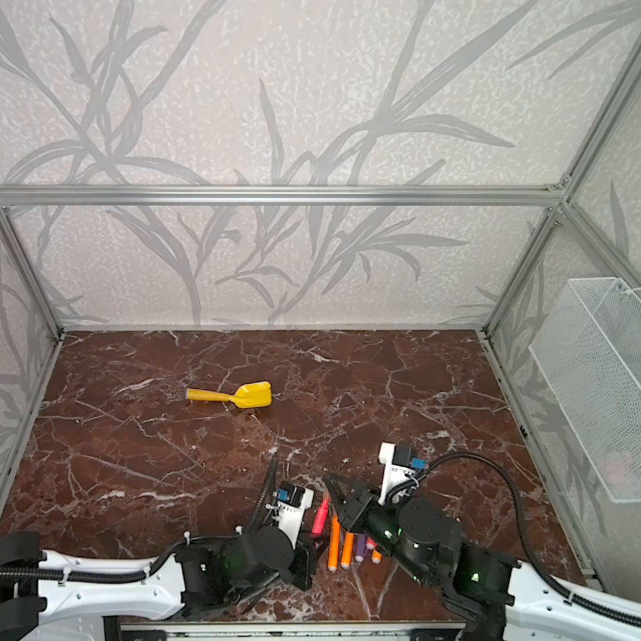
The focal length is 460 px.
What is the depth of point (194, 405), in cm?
108.3
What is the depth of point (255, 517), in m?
0.57
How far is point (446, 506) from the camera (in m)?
0.93
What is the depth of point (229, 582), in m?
0.58
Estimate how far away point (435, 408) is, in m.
1.08
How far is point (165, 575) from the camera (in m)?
0.55
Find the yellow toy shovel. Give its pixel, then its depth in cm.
(253, 394), 109.9 cm
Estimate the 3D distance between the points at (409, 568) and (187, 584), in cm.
29.4
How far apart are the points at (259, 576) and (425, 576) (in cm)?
22.0
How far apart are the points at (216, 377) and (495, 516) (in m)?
0.67
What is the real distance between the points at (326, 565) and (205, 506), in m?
0.26
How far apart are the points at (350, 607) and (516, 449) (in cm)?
51.8
